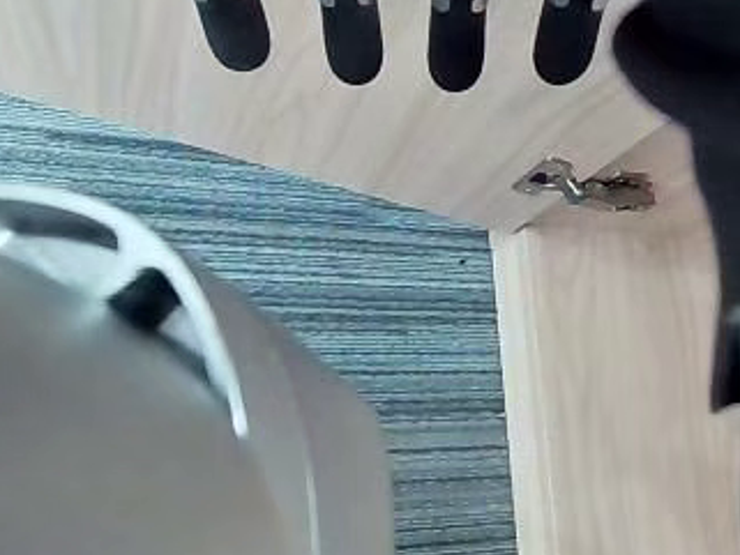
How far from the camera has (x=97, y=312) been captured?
8.4 centimetres

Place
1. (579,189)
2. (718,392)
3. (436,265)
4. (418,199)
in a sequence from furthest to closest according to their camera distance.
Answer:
(436,265)
(418,199)
(579,189)
(718,392)

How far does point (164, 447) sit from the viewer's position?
78 mm

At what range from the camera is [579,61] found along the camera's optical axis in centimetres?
15.0

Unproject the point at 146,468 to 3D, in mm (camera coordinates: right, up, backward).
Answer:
(-22, -19, -75)

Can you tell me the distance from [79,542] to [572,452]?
560mm

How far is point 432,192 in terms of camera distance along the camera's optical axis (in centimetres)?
57.5

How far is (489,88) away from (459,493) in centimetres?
35.9

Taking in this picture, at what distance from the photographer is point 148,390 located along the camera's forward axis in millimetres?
80

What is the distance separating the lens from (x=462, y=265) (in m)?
0.667

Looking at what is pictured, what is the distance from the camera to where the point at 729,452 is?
612 millimetres

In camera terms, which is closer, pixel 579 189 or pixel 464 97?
pixel 464 97

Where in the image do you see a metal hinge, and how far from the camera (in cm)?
[582, 187], 51.3 cm

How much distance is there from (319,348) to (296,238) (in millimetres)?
100

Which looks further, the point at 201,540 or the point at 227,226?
the point at 227,226

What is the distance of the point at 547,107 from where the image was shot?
1.384 ft

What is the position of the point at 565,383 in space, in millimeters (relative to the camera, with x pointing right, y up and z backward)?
(167, -89, -592)

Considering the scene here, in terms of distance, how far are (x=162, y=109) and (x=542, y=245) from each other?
13.23 inches
